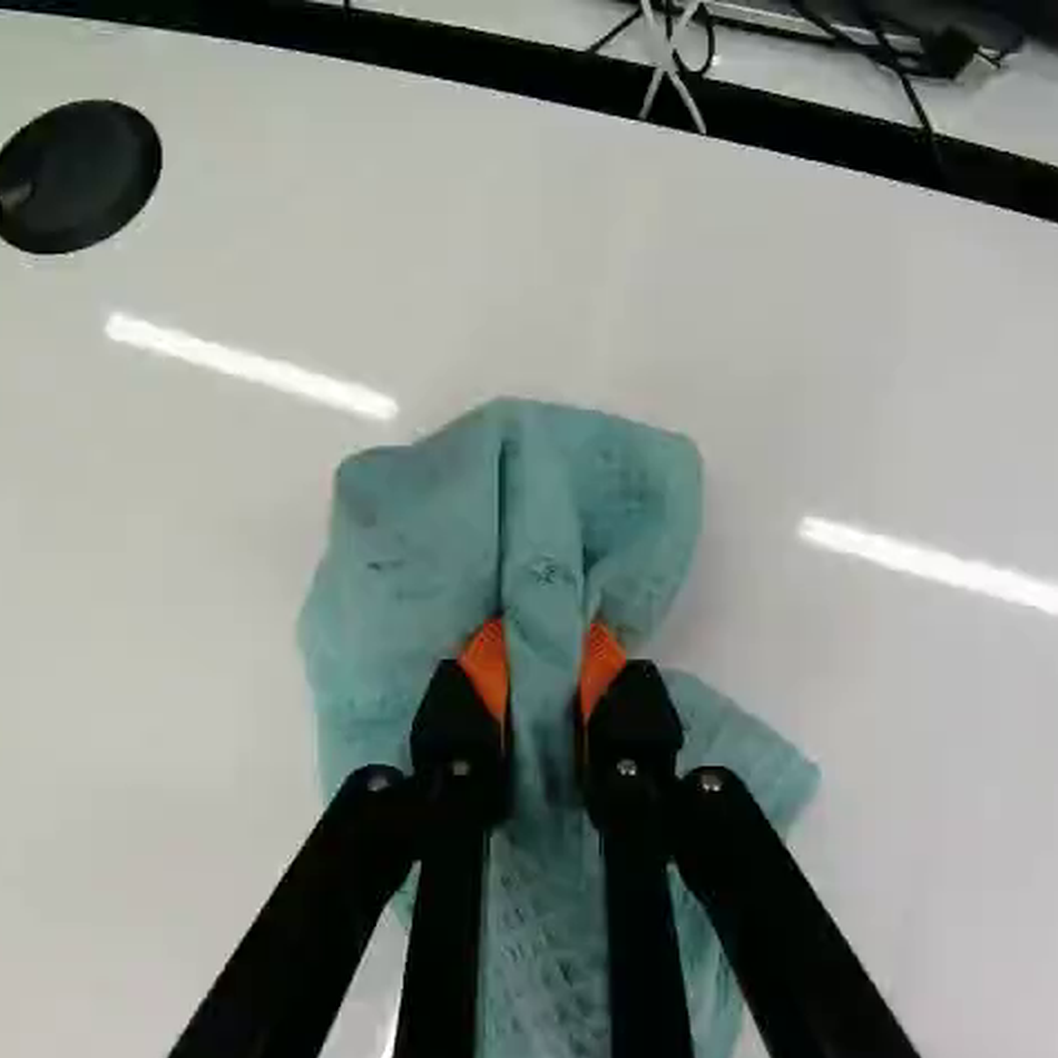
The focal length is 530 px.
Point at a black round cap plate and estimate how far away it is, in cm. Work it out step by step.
Position in the image: (81, 168)
Endpoints: (8, 242), (139, 111)
Apparent size = sqrt((139 - 8)^2 + (242 - 111)^2) = 185 px
Actual size: about 9.0 cm
Distance = focal length * actual size / apparent size = 530 * 9.0 / 185 = 25.8 cm
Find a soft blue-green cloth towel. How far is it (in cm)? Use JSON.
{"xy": [551, 517], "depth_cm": 16.9}
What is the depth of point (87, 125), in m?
0.25
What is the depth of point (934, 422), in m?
0.23
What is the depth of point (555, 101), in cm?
26.8
